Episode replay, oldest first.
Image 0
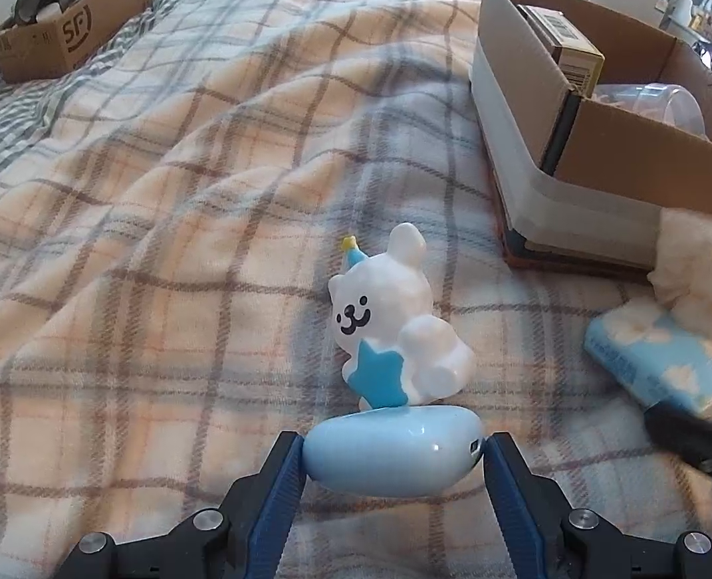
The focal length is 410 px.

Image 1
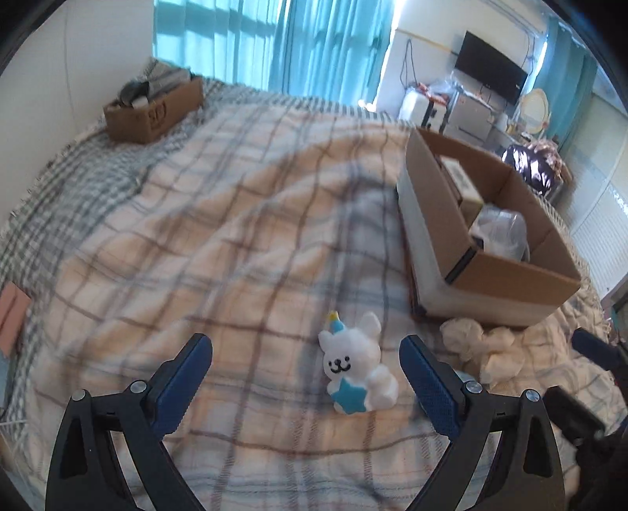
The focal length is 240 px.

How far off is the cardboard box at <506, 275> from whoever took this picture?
13.8 centimeters
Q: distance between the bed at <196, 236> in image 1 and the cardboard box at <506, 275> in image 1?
27.9 centimeters
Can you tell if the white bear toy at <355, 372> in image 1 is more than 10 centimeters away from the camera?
yes
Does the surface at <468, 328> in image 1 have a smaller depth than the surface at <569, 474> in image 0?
no
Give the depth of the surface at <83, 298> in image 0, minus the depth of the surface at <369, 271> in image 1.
-8.4 centimeters
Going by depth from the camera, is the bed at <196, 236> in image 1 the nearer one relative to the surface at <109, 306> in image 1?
no
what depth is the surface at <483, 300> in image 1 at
16.5 centimeters
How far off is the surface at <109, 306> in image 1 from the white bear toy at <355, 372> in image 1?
19.7 centimeters
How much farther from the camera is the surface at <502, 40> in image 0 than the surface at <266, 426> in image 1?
5.3 centimeters
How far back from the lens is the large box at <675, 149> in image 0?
12.8 centimeters
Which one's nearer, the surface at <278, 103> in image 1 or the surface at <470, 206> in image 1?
the surface at <470, 206> in image 1
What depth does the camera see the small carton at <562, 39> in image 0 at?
16.6 centimeters
